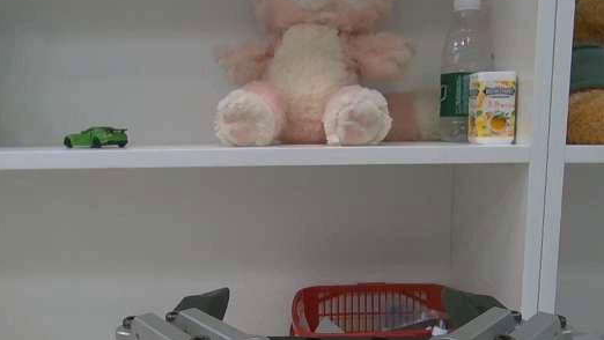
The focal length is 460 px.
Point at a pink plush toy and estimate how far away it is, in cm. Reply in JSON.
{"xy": [319, 1], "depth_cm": 56.0}
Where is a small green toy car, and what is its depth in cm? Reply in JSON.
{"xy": [98, 137], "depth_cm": 51.5}
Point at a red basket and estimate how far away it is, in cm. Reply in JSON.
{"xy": [366, 310], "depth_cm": 72.9}
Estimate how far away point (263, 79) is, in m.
0.581
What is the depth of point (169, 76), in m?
0.683
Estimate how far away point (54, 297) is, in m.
0.725
